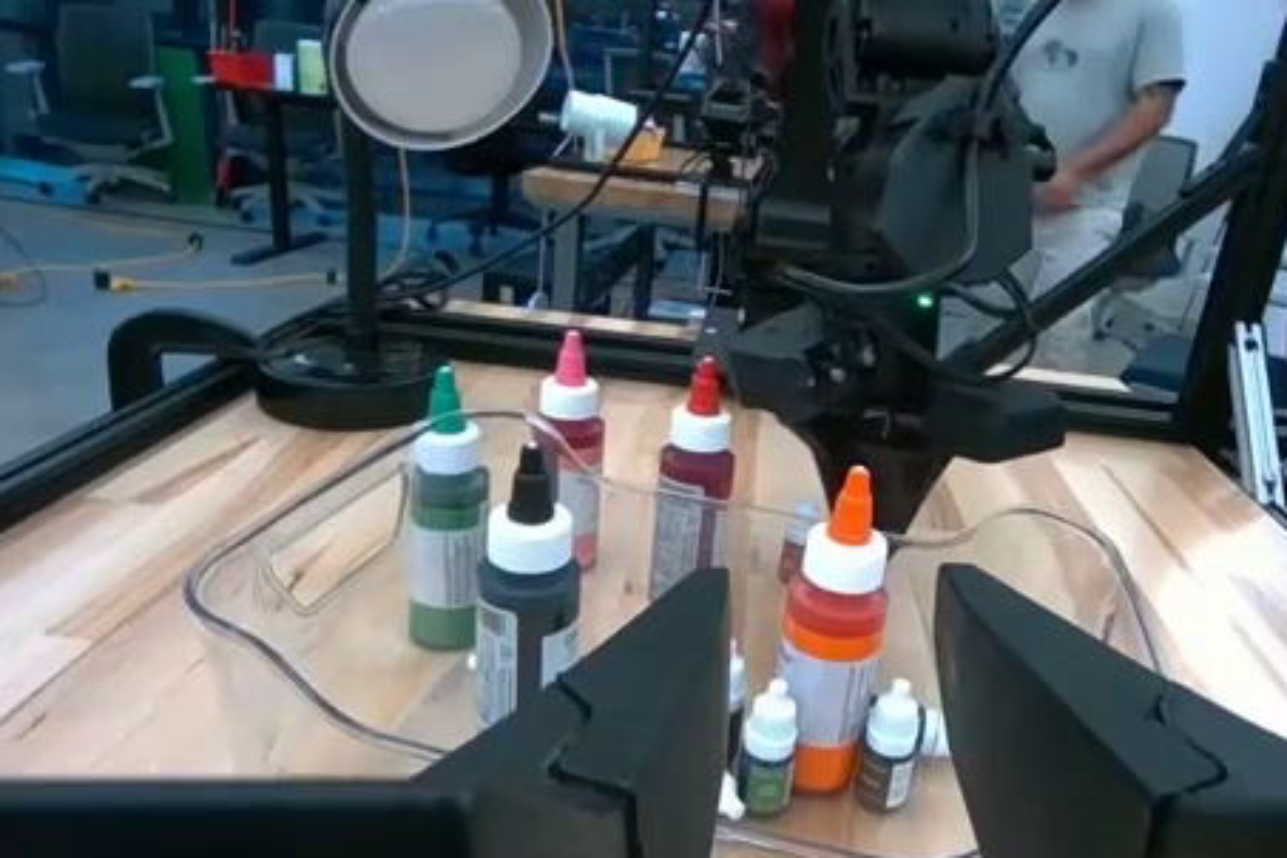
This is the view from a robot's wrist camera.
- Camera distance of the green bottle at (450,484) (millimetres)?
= 367
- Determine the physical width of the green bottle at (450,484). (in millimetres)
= 30
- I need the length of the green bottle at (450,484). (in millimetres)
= 120
